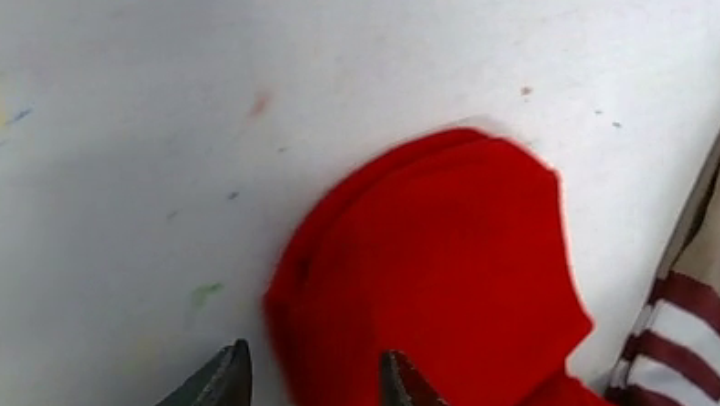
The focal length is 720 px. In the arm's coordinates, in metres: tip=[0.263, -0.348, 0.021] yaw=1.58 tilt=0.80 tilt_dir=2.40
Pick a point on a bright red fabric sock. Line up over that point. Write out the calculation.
Bright red fabric sock: at (428, 258)
Where the gripper would land: (292, 350)
Error right in the picture ≈ 0.034 m
Error up in the picture ≈ 0.016 m
Picture right, in the arm's axes = (cos(yaw), sin(yaw)) = (cos(1.58), sin(1.58)) = (-0.009, 1.000)
Picture up, in the arm's axes = (-sin(yaw), cos(yaw)) = (-1.000, -0.009)
Move = error right × picture right + error up × picture up = 0.034 × (-0.009, 1.000) + 0.016 × (-1.000, -0.009) = (-0.016, 0.034) m
New position = tip + move = (0.263, -0.348) + (-0.016, 0.034) = (0.247, -0.314) m
Length of the move = √((-0.016)² + 0.034²) = 0.038 m
Already lined up (within 0.02 m)? 0.038 ≥ 0.02, so no
